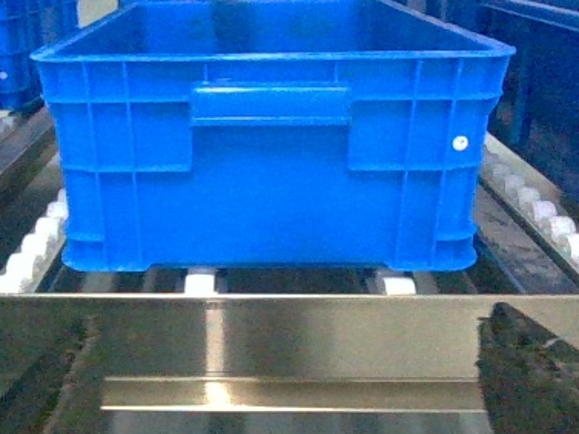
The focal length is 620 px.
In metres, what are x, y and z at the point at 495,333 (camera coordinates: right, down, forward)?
(0.031, 0.018, 0.098)

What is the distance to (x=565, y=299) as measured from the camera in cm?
41.4

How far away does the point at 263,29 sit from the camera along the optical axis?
31.75 inches

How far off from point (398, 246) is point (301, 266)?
72 millimetres

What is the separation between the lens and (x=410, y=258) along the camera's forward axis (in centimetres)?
46.5

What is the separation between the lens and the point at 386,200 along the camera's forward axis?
1.461 feet

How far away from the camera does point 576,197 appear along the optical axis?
621mm

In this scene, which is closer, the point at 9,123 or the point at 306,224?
the point at 306,224

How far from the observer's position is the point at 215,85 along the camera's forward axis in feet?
1.289

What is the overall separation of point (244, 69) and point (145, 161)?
0.307 ft

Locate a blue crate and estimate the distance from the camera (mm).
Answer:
(272, 128), 412 mm

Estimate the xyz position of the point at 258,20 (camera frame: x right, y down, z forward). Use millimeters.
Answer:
(-41, -257, 802)

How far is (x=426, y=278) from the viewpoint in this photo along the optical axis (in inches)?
18.41

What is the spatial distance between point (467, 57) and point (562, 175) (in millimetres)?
304

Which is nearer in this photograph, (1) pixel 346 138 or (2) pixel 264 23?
(1) pixel 346 138

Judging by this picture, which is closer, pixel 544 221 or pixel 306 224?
pixel 306 224

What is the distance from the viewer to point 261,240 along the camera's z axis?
0.450 m

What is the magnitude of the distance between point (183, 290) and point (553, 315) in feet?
0.831
